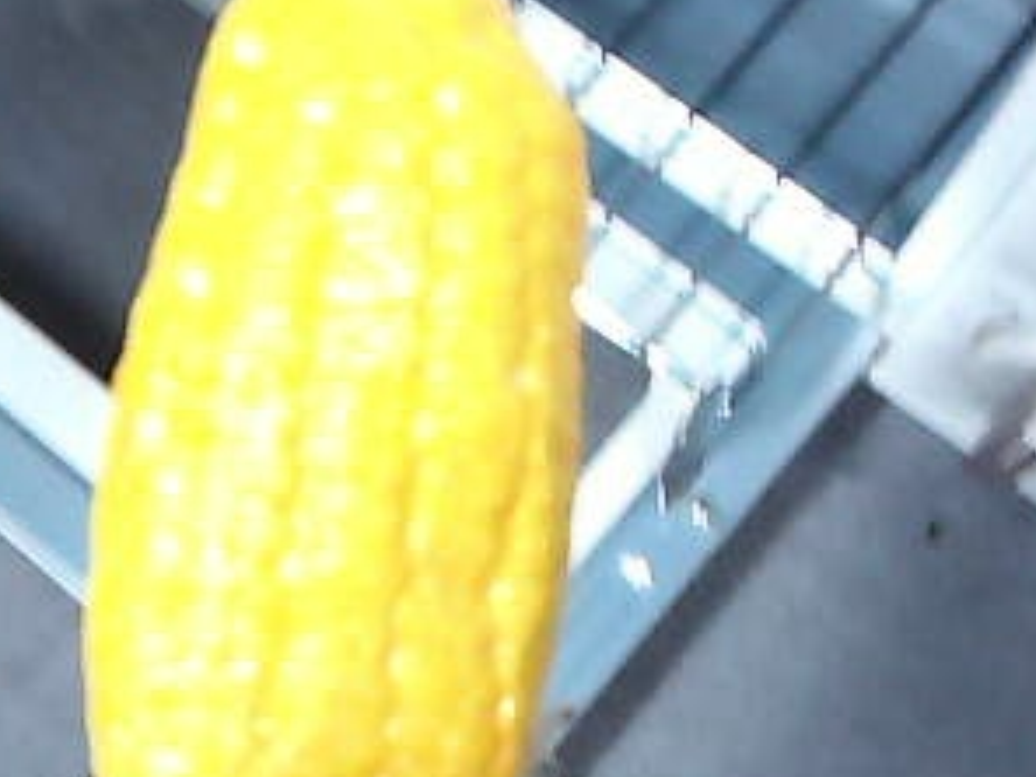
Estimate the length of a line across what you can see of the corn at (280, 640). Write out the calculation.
Physical span ~ 3.3 cm
Endpoints: (89, 626), (546, 661)
Span in pixels = sqrt((546 - 89)**2 + (661 - 626)**2) = 458 px
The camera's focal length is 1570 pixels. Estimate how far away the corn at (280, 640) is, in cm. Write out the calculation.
Distance from the camera = focal length * physical span / span in pixels = 1570 * 3.3 / 458 = 11.3 cm
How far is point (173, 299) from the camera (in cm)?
11.5
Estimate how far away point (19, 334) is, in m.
0.38
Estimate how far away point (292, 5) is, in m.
0.12
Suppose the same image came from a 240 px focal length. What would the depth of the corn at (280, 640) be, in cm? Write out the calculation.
Distance from the camera = focal length * physical span / span in pixels = 240 * 3.3 / 458 = 1.7 cm
